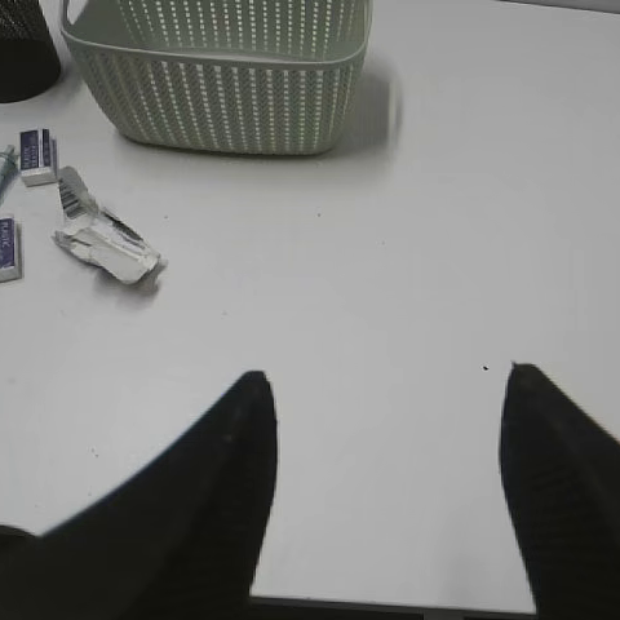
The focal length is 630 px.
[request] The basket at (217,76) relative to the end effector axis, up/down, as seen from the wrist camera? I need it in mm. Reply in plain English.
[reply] In the wrist camera image, the vertical offset of the basket from the gripper's pointing line is 26mm up.
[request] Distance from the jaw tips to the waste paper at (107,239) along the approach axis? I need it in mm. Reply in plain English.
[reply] Counting only the direction the gripper points, the waste paper is ahead of the jaw tips by 288mm.
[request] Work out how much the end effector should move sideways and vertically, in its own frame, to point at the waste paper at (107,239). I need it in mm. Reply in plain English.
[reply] The sideways and vertical offset from the gripper's axis to the waste paper at (107,239) is 176mm left and 68mm down.
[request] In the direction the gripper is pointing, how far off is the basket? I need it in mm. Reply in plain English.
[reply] Along the gripper's pointing direction, the basket lies ahead of the fingertips by 336mm.
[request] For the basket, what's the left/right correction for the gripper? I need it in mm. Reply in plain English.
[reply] Measured left/right from the fingertips, the basket sits 107mm left.
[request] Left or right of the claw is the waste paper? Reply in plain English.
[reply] To line up with the waste paper, the gripper must shift left.
